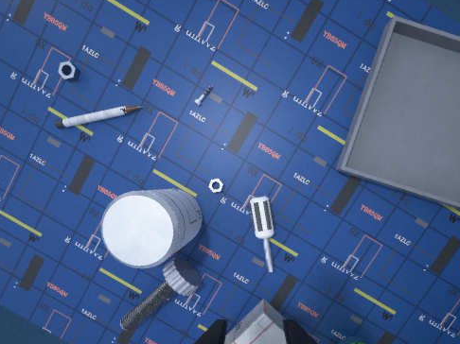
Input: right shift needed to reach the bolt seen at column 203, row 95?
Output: nope
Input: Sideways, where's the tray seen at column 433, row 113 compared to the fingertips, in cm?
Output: right: 21.8 cm
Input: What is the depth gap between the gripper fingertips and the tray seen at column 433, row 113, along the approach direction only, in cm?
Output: around 21.9 cm
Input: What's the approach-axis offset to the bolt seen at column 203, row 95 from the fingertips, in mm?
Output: around 226 mm
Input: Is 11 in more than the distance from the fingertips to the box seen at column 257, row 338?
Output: yep
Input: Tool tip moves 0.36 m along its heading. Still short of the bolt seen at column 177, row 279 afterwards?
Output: nope
